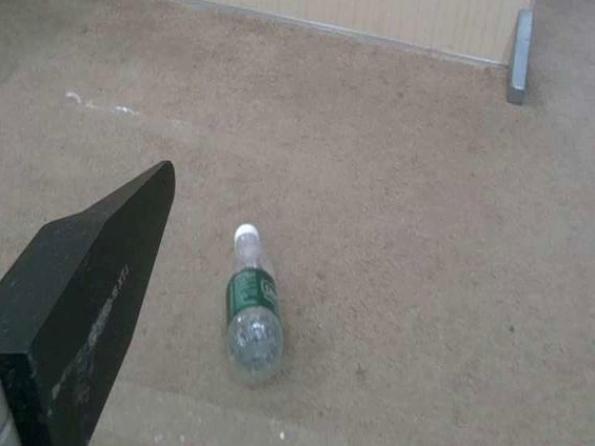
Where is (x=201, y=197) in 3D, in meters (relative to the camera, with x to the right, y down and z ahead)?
(-0.140, -0.030, 0.778)

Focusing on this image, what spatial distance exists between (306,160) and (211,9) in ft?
1.663

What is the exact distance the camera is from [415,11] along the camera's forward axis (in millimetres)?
1127

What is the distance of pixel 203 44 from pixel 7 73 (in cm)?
36.0

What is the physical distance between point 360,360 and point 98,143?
0.517 meters

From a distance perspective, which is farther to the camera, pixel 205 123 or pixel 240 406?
pixel 205 123

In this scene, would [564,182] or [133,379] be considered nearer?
[133,379]

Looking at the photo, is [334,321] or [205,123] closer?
[334,321]

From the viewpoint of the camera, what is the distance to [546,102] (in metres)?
1.042

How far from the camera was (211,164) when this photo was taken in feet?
2.725

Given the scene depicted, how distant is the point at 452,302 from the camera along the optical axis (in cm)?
68.4

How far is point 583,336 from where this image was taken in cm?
64.8

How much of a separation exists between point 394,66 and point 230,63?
0.350 metres

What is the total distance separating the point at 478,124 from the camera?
38.16 inches

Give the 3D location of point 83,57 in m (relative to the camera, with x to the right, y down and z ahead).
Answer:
(-0.418, -0.246, 1.029)

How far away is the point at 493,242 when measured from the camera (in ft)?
2.499

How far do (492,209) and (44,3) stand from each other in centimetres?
100.7

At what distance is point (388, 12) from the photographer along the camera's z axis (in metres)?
1.141

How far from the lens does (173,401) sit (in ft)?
1.824

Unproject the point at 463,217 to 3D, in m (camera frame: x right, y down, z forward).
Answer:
(0.265, -0.007, 0.797)

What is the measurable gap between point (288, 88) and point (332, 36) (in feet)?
0.768
